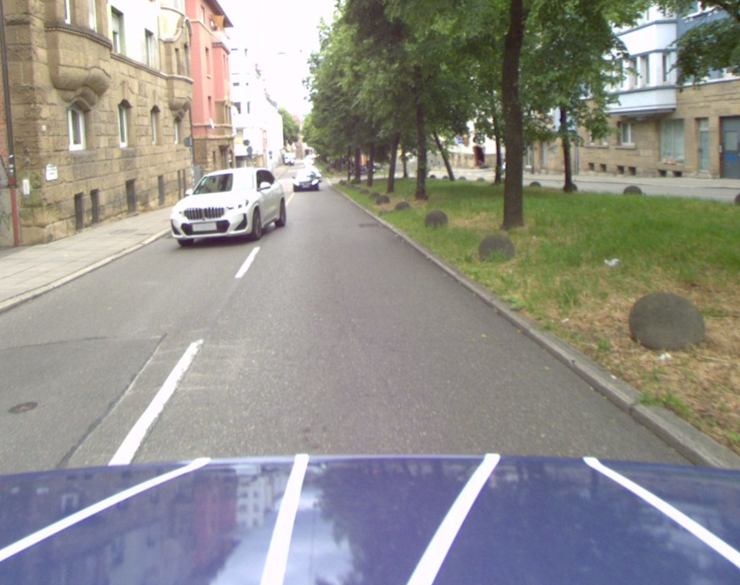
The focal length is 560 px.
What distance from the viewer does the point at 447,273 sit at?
8.46 meters

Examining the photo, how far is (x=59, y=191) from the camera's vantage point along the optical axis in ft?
43.4

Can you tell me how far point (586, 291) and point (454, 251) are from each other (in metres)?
2.21

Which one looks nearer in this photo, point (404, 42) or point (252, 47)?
point (404, 42)

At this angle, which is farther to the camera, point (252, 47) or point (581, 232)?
point (252, 47)

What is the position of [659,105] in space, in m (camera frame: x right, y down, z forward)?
(14.26, -9.44, 28.82)

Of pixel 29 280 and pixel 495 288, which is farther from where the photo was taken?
pixel 29 280

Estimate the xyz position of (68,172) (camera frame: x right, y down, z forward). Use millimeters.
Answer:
(-8022, -3081, 13720)

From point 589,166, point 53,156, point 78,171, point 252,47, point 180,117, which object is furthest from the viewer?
point 252,47

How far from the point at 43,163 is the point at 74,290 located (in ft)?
17.9

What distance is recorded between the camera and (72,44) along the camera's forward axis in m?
12.6

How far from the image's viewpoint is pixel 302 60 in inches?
1140

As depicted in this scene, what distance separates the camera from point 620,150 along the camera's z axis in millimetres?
34678

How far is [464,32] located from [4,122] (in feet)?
36.3

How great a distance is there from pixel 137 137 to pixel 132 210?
107 inches

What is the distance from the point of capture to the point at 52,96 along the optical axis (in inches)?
494

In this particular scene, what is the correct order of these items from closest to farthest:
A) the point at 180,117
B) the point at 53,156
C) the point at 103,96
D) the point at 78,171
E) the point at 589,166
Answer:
the point at 53,156
the point at 78,171
the point at 103,96
the point at 180,117
the point at 589,166

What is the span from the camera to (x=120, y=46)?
18177 millimetres

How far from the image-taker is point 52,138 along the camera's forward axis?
12.7 metres

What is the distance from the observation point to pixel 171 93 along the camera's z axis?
23882 mm

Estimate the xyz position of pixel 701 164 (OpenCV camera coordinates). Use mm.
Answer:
(15644, -6308, 28466)

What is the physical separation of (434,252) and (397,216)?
221 inches

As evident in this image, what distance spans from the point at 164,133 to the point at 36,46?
11658 mm
